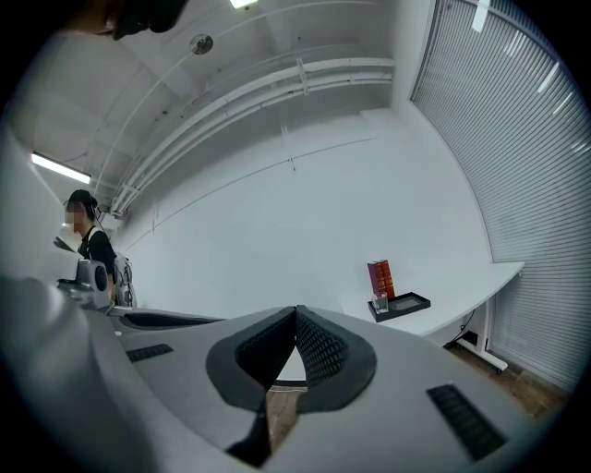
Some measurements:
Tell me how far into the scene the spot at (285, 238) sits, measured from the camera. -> 1.15 metres
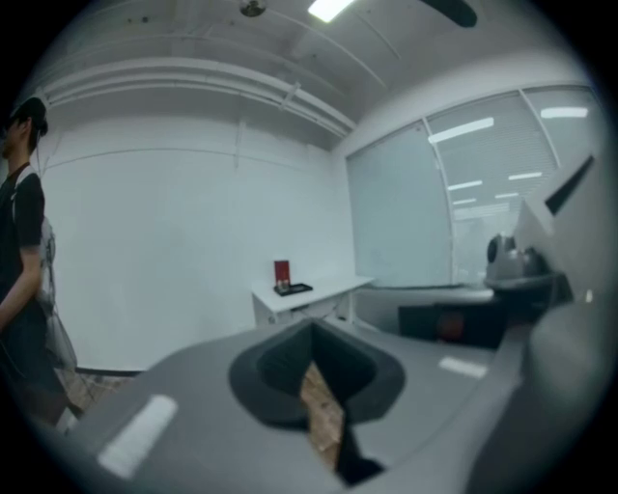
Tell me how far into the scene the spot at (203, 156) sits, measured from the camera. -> 1.07 metres
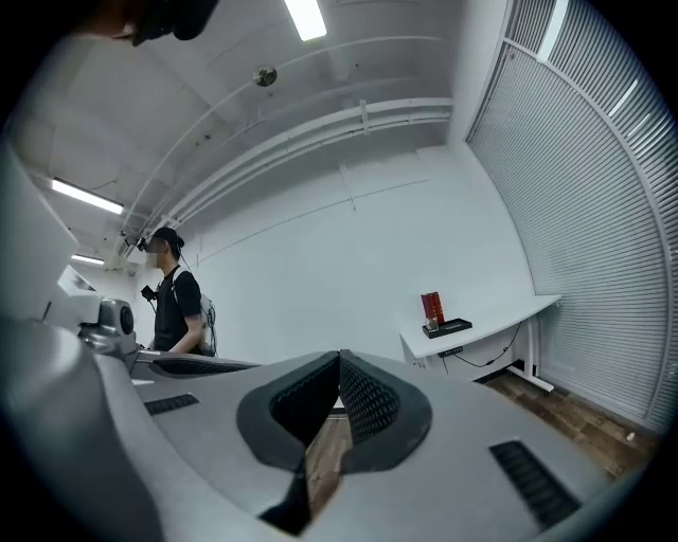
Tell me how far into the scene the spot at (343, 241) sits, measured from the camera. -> 1.52 metres
